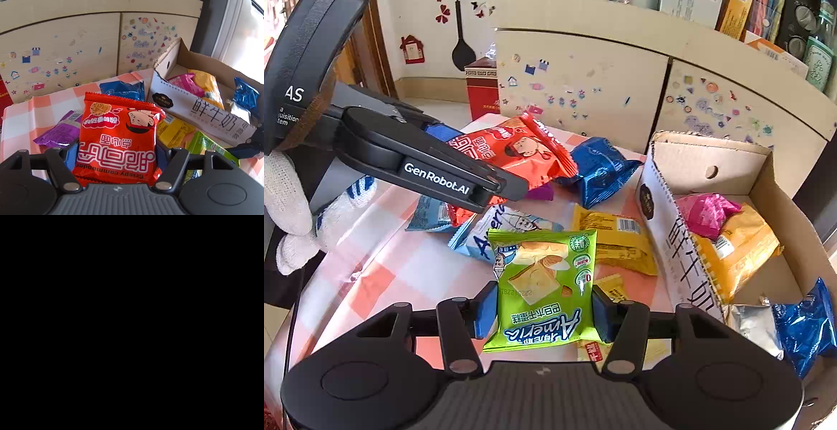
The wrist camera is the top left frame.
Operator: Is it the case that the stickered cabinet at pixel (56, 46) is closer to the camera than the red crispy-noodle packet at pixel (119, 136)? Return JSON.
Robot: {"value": false}
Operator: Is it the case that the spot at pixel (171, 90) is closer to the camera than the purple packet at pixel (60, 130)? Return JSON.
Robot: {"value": false}
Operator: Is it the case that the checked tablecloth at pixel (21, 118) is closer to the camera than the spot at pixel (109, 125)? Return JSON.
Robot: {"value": false}
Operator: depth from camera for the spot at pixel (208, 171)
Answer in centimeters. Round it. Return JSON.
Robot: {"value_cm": 7}
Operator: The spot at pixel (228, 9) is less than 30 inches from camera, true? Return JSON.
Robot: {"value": true}
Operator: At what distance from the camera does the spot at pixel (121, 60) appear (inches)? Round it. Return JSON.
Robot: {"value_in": 14}
